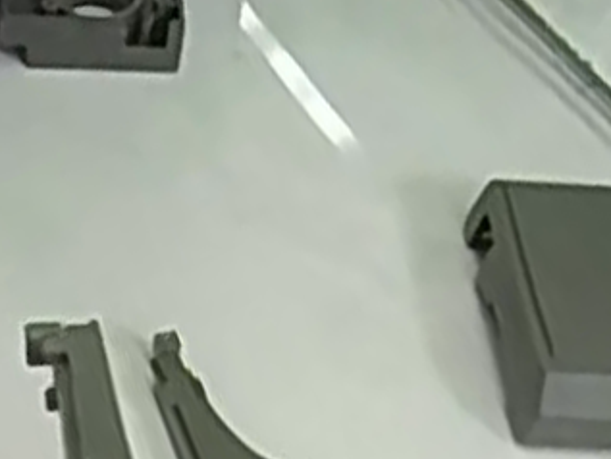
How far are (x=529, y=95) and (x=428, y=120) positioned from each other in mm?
36

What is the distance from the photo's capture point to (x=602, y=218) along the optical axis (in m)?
0.415

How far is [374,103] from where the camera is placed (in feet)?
1.517

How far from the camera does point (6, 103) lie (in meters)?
0.431

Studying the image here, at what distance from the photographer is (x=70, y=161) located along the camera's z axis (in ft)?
1.358

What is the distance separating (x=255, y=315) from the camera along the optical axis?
395 millimetres

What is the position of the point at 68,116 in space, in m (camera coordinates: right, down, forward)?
(-0.070, -0.033, 0.431)

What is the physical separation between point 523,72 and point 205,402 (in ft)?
0.573

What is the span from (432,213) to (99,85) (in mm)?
108

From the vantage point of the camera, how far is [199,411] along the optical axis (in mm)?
368

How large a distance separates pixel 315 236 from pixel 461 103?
0.078 metres

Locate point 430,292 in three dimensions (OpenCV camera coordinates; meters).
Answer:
(0.034, 0.017, 0.411)

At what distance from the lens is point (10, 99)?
43.3cm

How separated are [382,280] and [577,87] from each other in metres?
0.112

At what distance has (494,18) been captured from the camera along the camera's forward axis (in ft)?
1.655

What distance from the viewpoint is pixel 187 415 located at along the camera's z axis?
0.367 m

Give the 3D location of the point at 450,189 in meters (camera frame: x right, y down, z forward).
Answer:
(0.042, -0.012, 0.439)
